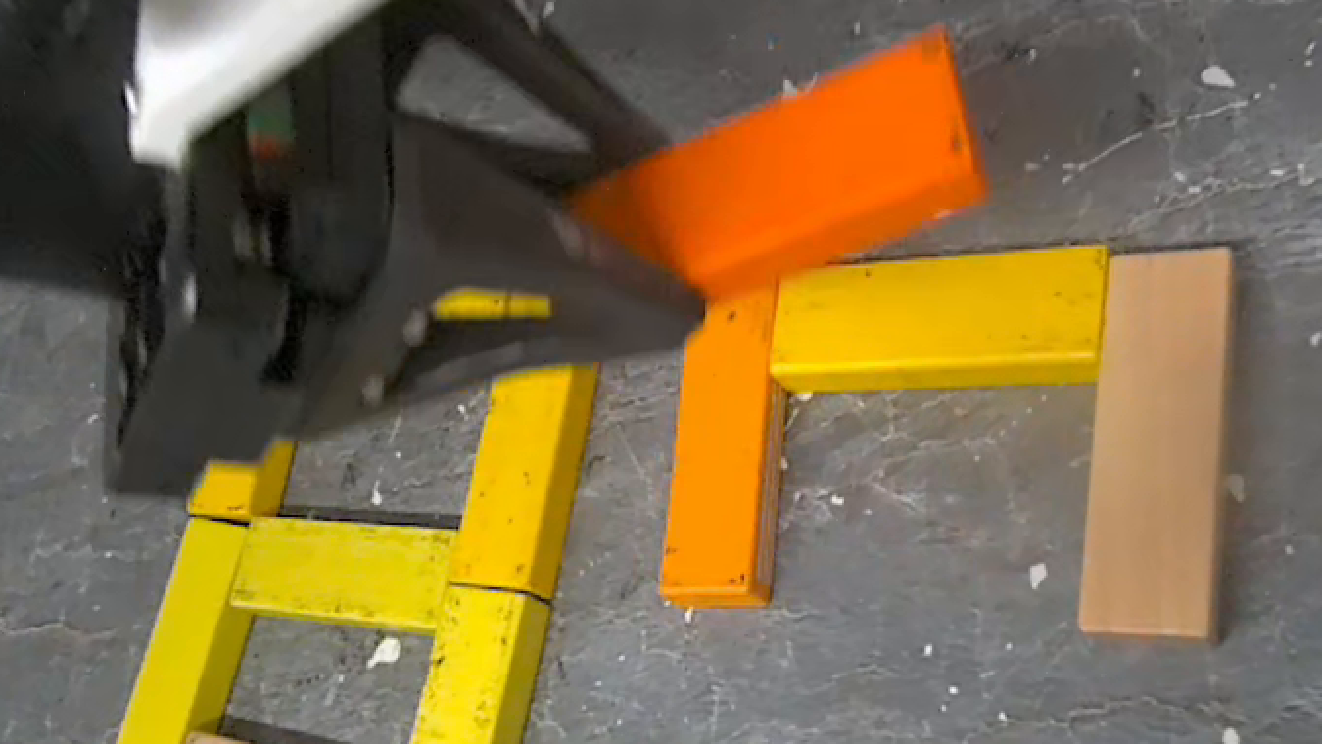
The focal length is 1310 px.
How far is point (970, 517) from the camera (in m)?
0.339
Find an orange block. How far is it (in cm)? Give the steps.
Position in the image: (837, 171)
Edges: (755, 112), (822, 263)
Size in the image = √((822 − 755)² + (263 − 112)²) = 165 px
Physical size ≈ 2.9 cm
Depth = focal length × physical size / size in the image = 1310 × 2.9 / 165 = 23.0 cm
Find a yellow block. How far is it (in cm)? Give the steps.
Position in the image: (929, 318)
Edges: (776, 326), (1103, 314)
Size in the image = √((1103 − 776)² + (326 − 314)²) = 327 px
Physical size ≈ 8.8 cm
Depth = focal length × physical size / size in the image = 1310 × 8.8 / 327 = 35.3 cm
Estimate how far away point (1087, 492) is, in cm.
32.7
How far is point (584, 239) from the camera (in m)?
0.223
